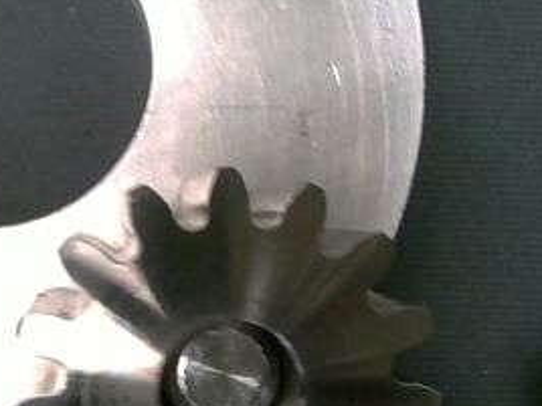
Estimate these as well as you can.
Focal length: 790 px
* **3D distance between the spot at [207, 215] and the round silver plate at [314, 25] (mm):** 47
